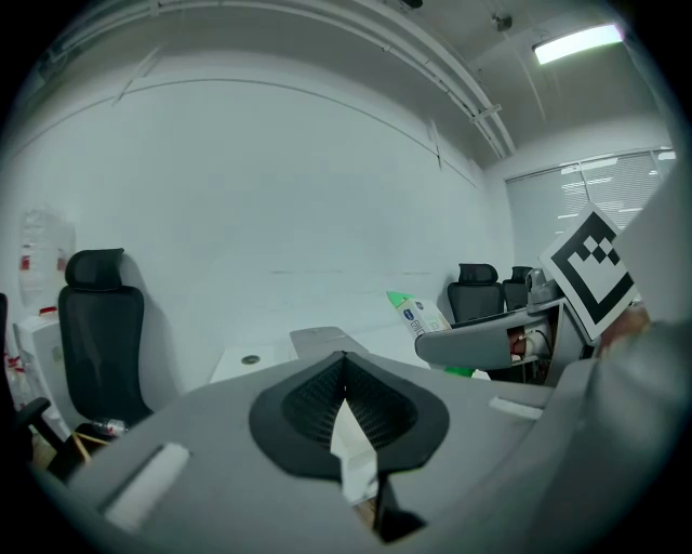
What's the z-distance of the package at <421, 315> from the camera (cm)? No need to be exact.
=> 15 centimeters
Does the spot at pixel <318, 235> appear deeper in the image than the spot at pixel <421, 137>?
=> Nope
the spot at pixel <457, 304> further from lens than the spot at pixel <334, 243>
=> Yep
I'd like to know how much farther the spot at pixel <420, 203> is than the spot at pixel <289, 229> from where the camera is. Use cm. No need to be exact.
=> 41 centimeters
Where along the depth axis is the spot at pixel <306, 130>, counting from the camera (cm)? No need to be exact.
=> 70 centimeters
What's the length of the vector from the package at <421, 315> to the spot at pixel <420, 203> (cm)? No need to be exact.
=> 118 centimeters
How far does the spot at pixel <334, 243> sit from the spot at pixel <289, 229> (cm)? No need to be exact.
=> 22 centimeters
